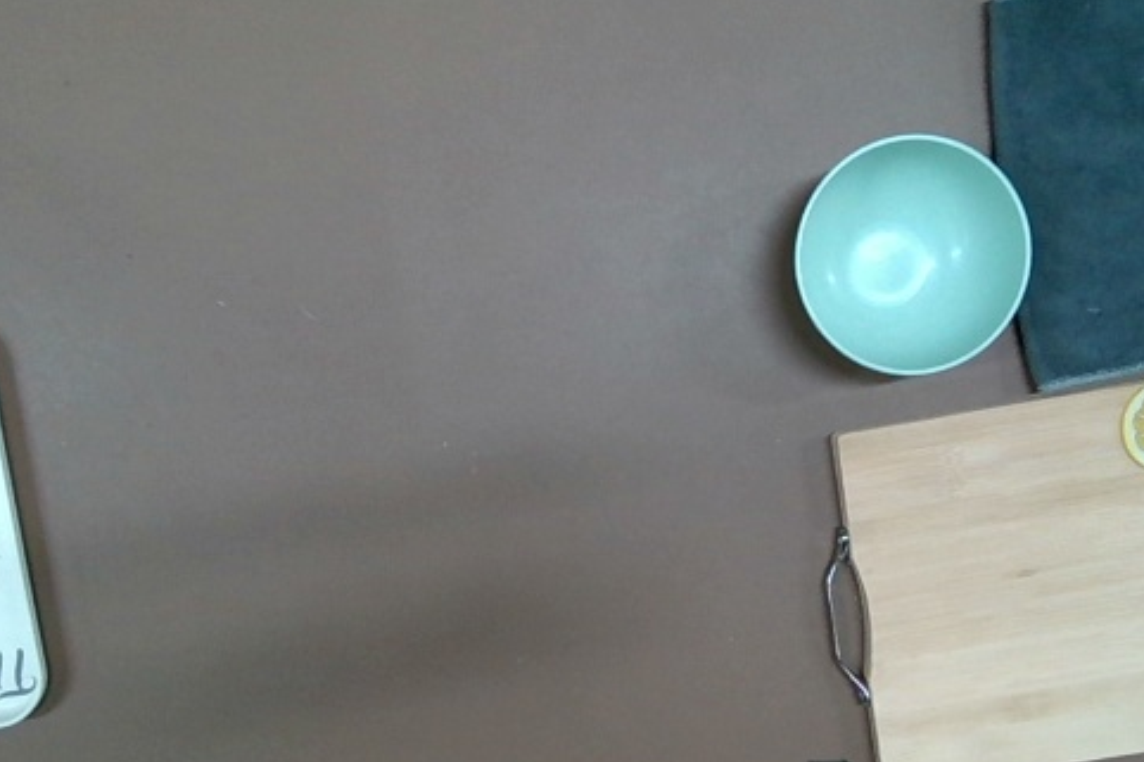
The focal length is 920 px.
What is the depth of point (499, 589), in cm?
58.9
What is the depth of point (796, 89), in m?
0.557
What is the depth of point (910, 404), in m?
0.577
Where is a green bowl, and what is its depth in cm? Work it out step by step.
Location: (912, 250)
Edge pixels: (913, 136), (913, 373)
Span in the image = 373 - 136 = 237 px
Real span ~ 13.5 cm
Depth = focal length * real span / span in the image = 920 * 13.5 / 237 = 52.4 cm
